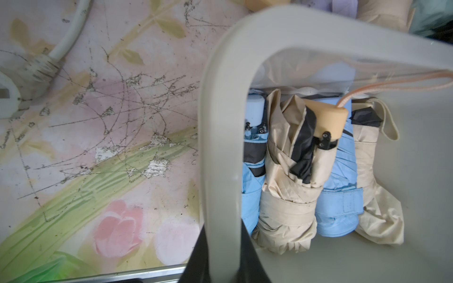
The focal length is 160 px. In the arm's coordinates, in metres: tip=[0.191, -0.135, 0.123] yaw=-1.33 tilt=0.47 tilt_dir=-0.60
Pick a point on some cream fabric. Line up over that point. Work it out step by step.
Cream fabric: at (285, 230)
Going straight down, the gripper lands at: (191, 166)
Offset right in the image ≈ 0.085 m
Offset up in the image ≈ -0.053 m
Image right, in the arm's axes = (cos(yaw), sin(yaw)) = (cos(-1.33), sin(-1.33)) = (0.238, -0.971)
Image up, in the arm's axes = (-sin(yaw), cos(yaw)) = (0.971, 0.238)
Move = offset right × image right + offset up × image up = 0.085 × (0.238, -0.971) + (-0.053) × (0.971, 0.238) = (-0.031, -0.095) m
Goal = tip + move = (0.191, -0.135) + (-0.031, -0.095) = (0.160, -0.230) m
Length of the move = √((-0.031)² + (-0.095)²) = 0.100 m
Already lined up (within 0.02 m)? 0.100 ≥ 0.02, so no
